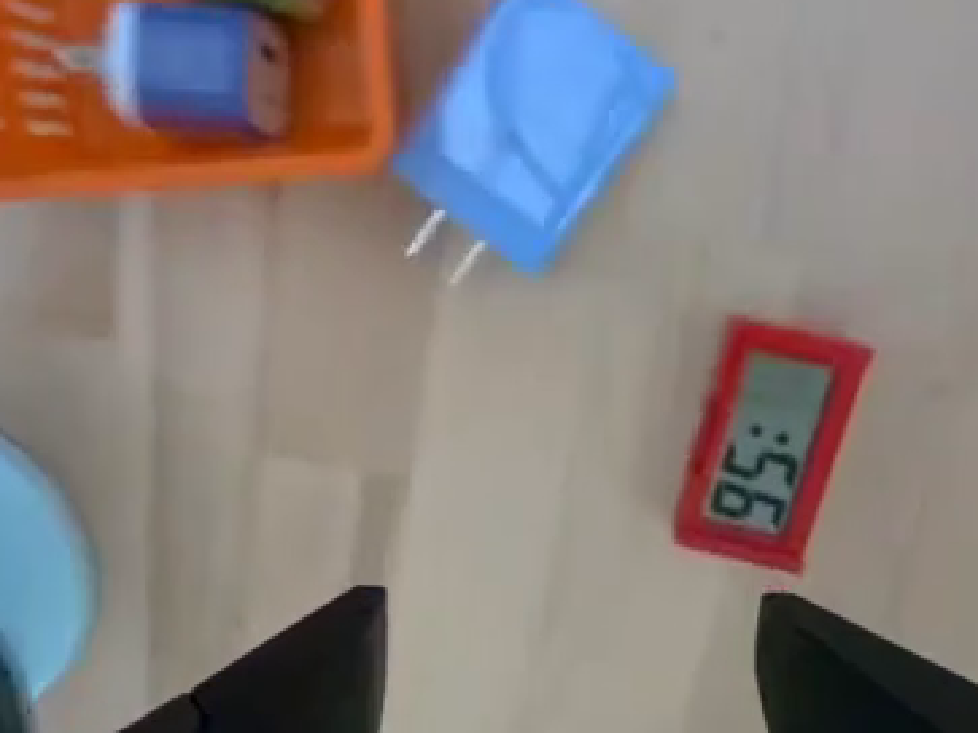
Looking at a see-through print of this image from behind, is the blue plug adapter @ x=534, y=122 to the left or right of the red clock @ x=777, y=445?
Right.

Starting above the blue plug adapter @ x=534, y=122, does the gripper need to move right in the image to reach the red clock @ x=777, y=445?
Yes.

